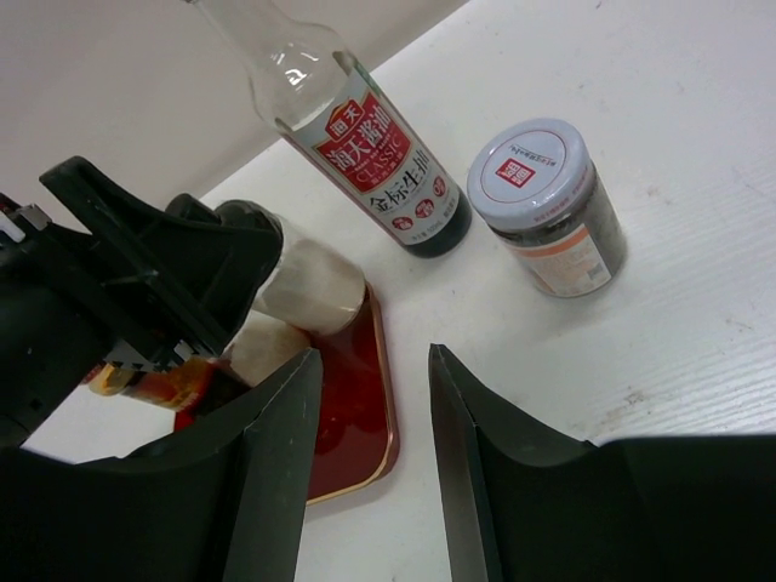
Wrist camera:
Operator: How far are the pincers' tips from the tall black-capped red-labelled bottle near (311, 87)?
Robot: 175 mm
